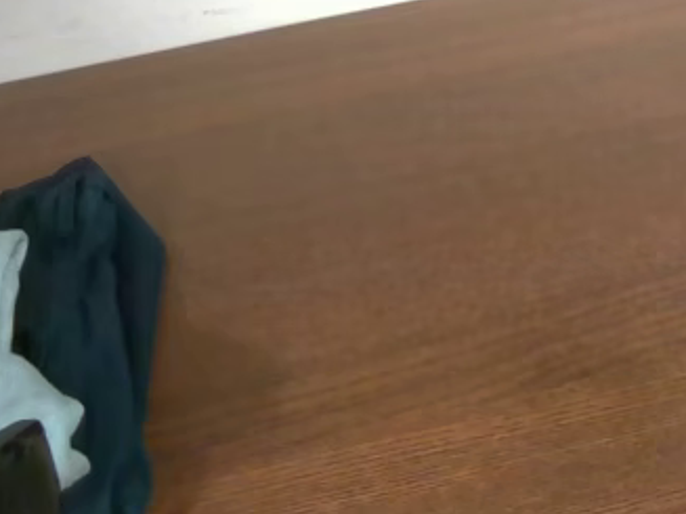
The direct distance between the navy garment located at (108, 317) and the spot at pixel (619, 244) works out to 24.2cm.
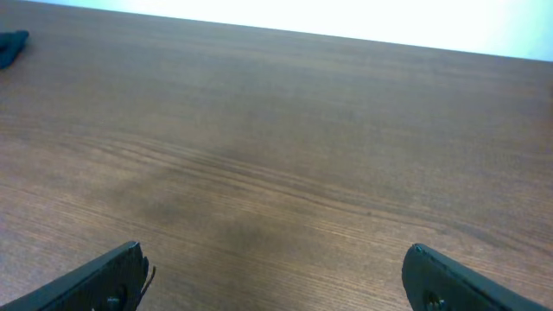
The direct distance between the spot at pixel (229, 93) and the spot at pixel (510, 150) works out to 36.6cm.
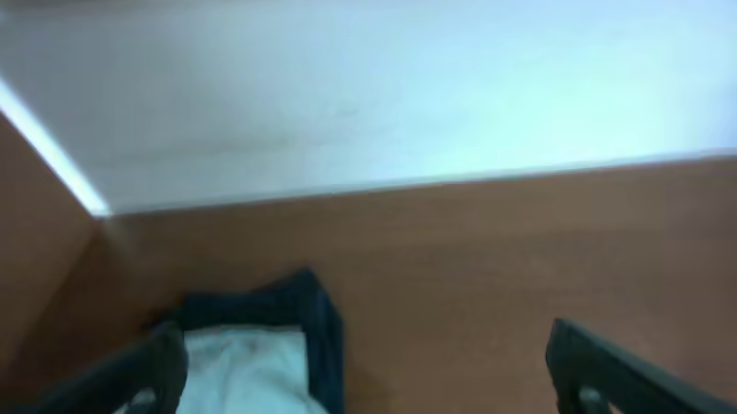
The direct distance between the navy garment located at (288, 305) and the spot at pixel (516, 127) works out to 48.2cm.
